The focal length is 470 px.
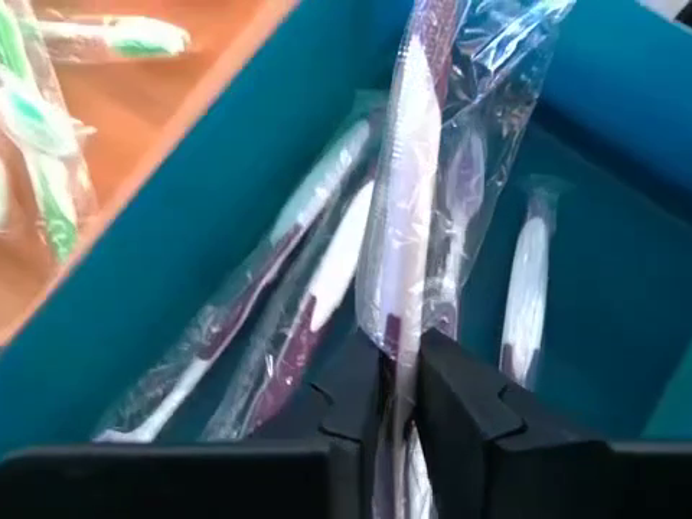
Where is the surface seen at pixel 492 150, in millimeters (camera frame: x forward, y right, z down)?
(169, 53, -40)

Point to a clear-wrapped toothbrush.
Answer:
(407, 188)

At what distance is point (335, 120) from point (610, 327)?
131 millimetres

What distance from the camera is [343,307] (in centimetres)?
17.1

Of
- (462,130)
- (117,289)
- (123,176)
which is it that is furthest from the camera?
(123,176)

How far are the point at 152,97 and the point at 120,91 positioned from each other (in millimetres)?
14

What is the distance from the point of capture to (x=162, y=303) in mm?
155

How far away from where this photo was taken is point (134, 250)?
131 millimetres

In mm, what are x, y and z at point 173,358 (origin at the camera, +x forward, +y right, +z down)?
(169, -62, 36)

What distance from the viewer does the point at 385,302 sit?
0.299 ft

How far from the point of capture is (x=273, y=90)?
0.473ft

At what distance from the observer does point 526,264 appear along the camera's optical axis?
0.562 feet

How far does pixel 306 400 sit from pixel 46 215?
0.512 feet

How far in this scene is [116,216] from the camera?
11.9 cm

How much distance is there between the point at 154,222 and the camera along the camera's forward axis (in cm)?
13.1

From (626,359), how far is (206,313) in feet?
0.51

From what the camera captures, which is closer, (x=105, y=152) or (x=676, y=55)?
(x=676, y=55)

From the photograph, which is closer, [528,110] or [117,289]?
[117,289]
